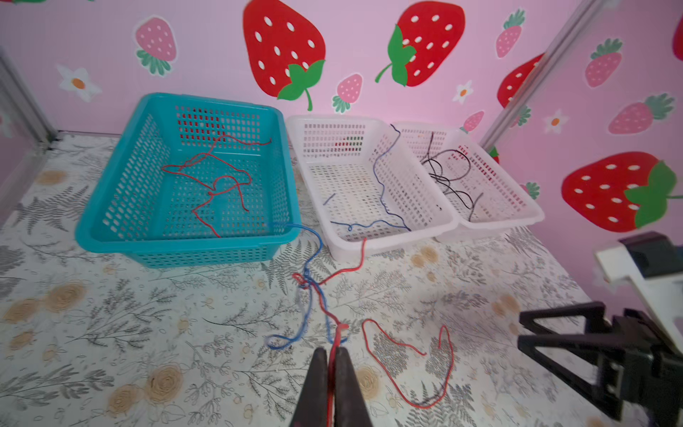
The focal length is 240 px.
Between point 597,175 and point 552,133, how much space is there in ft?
0.507

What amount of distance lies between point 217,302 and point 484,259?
1.840ft

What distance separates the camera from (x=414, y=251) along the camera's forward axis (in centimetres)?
51.8

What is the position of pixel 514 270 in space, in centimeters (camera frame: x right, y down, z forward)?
(42.7, 10.1, 55.6)

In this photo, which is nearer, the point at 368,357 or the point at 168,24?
the point at 368,357

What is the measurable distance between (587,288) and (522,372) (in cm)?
38.9

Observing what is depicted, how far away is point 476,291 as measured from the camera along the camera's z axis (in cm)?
49.0

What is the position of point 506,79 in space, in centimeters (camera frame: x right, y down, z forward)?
(50.4, -38.9, 68.7)

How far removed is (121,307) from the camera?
1.079 feet

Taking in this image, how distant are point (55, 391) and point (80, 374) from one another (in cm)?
2.2

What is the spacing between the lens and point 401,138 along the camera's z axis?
1.827 feet

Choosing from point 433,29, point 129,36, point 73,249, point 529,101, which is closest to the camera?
point 73,249

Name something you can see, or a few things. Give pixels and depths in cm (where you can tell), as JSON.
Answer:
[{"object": "red-blue knot", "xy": [306, 281], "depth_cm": 41.4}, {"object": "red cable", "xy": [339, 327]}]

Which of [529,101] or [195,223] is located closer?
[195,223]

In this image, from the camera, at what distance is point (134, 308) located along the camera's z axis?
1.089 feet

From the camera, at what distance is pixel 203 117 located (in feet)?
1.673

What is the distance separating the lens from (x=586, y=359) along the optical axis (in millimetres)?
227

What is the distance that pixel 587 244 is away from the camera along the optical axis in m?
0.604
